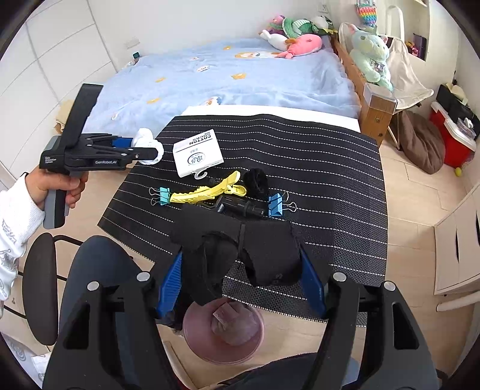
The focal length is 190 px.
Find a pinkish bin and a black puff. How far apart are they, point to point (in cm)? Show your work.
Pinkish bin: pixel (223, 333), depth: about 49.2 cm
Black puff: pixel (256, 181), depth: about 21.5 cm
Offset in the image plane: about 48.8 cm
Depth offset = 49.2 - 21.5 = 27.7 cm
Total distance = sqrt(offset in the image plane^2 + depth offset^2) = sqrt(48.8^2 + 27.7^2) = 56.1 cm
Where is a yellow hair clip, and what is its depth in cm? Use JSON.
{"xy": [207, 192], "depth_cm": 23.0}
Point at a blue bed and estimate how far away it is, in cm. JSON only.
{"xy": [225, 78], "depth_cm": 67.3}
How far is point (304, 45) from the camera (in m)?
0.724
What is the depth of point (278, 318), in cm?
52.4
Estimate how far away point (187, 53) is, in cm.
115.7
